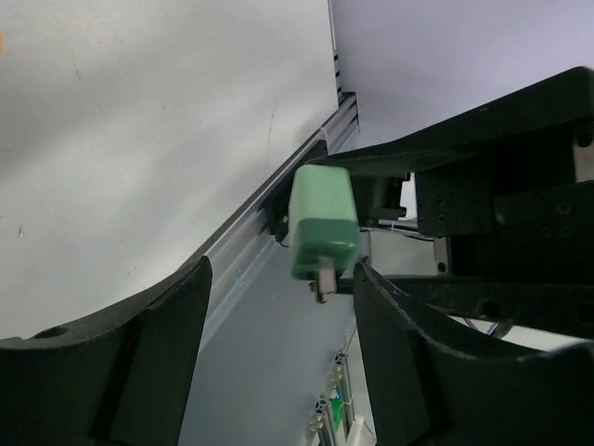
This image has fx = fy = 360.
Estimate depth: pixel x=523, y=310. In inches, please. Answer in a sentence.
The camera is 5.7 inches from pixel x=523, y=310.

Estimate depth: pixel x=58, y=243. In inches, please. Answer in a sentence.
The camera is 9.5 inches from pixel x=58, y=243.

Estimate depth: pixel x=468, y=35. In inches, please. Answer in a sentence.
The camera is 23.2 inches from pixel x=468, y=35.

Estimate depth: pixel x=168, y=308. In inches, please. Answer in a sentence.
The camera is 4.0 inches from pixel x=168, y=308.

Estimate depth: pixel x=552, y=175. In inches, please. Answer in a sentence.
The camera is 6.6 inches from pixel x=552, y=175.

Estimate depth: pixel x=45, y=280. In inches, please. Answer in a sentence.
The camera is 9.3 inches from pixel x=45, y=280.

From where this photo was taken, how far away is pixel x=247, y=251, in inches? Tell me briefly.
Depth: 17.5 inches.

what's the real distance pixel x=552, y=175 to pixel x=247, y=251
In inches, please. Answer in a sentence.
It's about 13.1 inches.

